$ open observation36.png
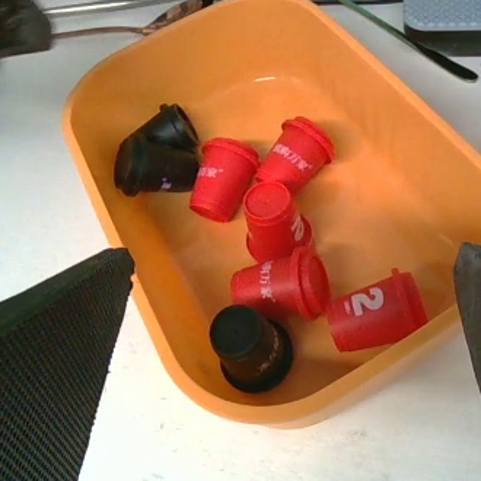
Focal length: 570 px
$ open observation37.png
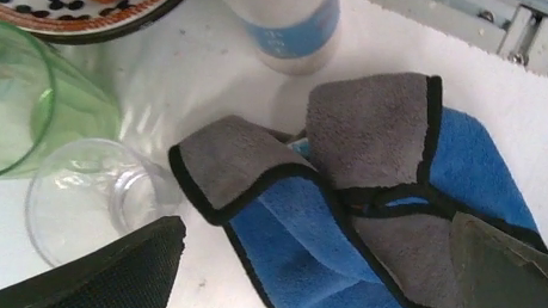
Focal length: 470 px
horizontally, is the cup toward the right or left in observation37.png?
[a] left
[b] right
[a]
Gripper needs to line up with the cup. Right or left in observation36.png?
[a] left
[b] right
[b]
